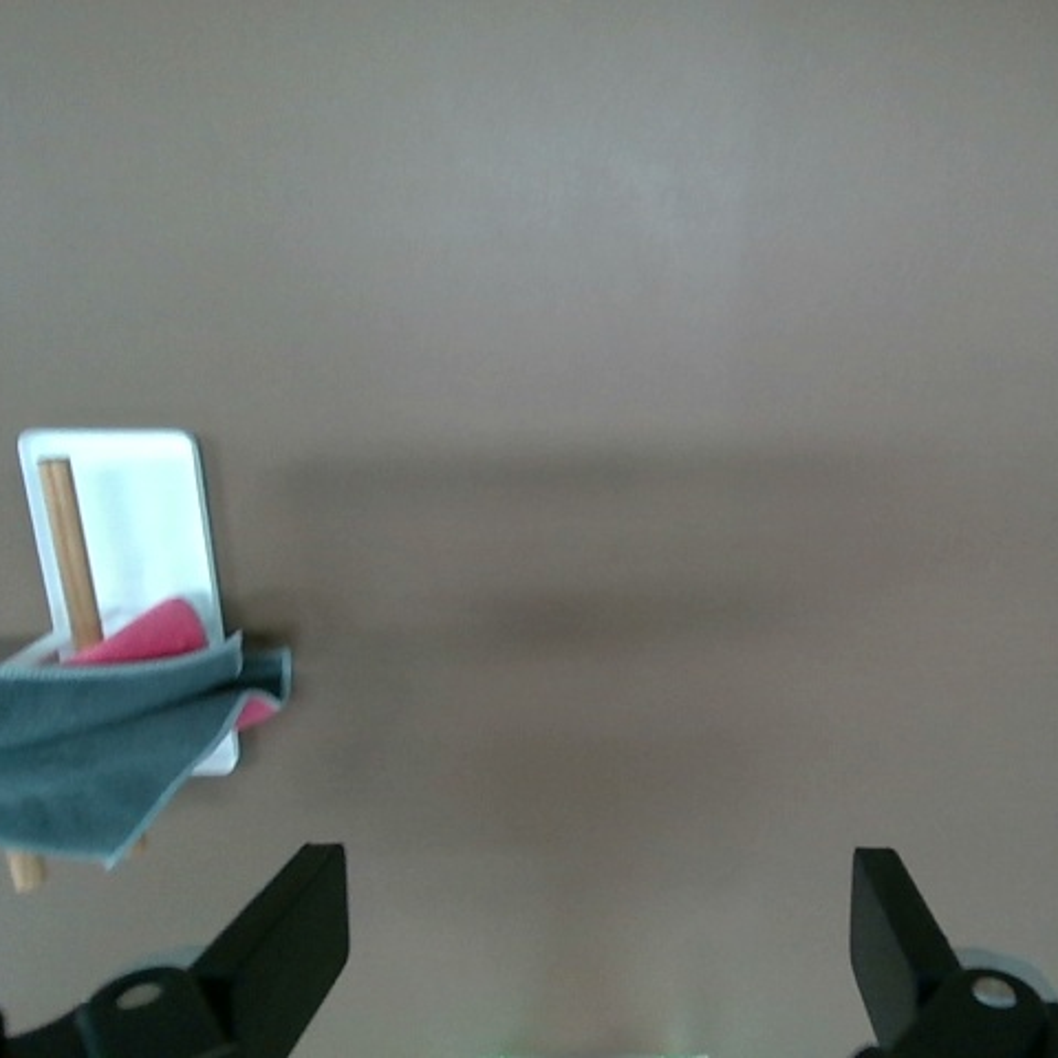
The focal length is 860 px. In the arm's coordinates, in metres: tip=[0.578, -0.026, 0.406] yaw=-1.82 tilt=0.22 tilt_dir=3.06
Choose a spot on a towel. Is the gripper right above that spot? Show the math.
Towel: pixel (67, 754)
Going straight down, the gripper lands at: (618, 446)
Error right in the image ≈ -0.310 m
Error up in the image ≈ -0.141 m
Image right, in the arm's axes = (cos(yaw), sin(yaw)) = (cos(-1.82), sin(-1.82)) = (-0.247, -0.969)
Image up, in the arm's axes = (-sin(yaw), cos(yaw)) = (0.969, -0.247)
Move = error right × image right + error up × image up = -0.310 × (-0.247, -0.969) + (-0.141) × (0.969, -0.247) = (-0.060, 0.335) m
Target = tip + move = (0.578, -0.026) + (-0.060, 0.335) = (0.518, 0.309) m
Length of the move = √((-0.060)² + 0.335²) = 0.340 m
Lined up (within 0.02 m)? 0.340 ≥ 0.02, so no
